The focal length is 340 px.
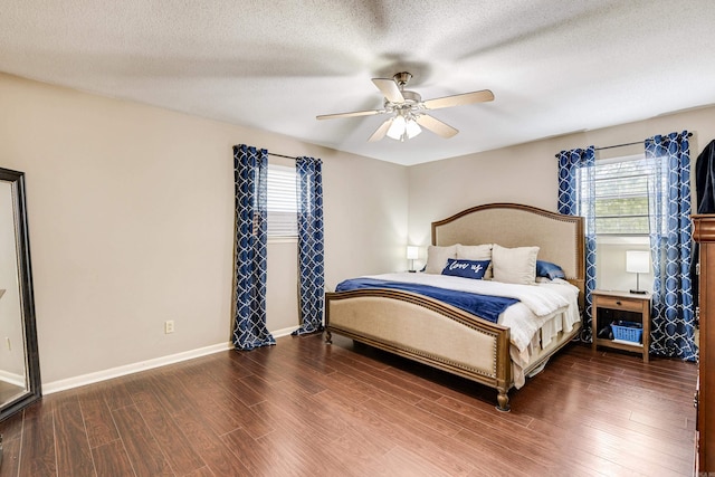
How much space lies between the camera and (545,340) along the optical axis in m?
2.85

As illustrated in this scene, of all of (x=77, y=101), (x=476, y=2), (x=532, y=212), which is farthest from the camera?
(x=532, y=212)

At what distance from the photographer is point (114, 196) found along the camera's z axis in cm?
297

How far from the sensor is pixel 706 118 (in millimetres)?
3234

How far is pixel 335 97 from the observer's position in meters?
3.00

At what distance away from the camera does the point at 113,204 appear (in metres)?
2.96

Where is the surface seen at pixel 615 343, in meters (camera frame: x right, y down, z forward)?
(2.61, 1.06, 3.49)

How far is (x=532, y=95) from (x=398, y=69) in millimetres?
1305

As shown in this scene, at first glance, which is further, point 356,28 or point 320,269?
point 320,269

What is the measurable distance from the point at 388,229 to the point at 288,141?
2.12 m

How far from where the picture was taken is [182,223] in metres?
3.38

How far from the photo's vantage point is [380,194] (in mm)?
5344

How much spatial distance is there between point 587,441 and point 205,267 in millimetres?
3405

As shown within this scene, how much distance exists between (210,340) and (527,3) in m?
3.76

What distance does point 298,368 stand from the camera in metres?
3.16

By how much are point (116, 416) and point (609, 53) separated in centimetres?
408

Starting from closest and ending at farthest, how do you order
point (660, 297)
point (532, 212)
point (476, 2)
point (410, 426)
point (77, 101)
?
point (476, 2) → point (410, 426) → point (77, 101) → point (660, 297) → point (532, 212)

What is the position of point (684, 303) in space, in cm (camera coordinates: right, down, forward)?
(309, 61, 325)

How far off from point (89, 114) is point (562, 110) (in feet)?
13.8

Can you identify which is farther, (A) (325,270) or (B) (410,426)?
(A) (325,270)

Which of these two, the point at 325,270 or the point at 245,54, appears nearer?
the point at 245,54

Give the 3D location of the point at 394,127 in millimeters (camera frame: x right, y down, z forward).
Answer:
(304, -900, 2801)

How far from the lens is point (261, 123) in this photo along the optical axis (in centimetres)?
368
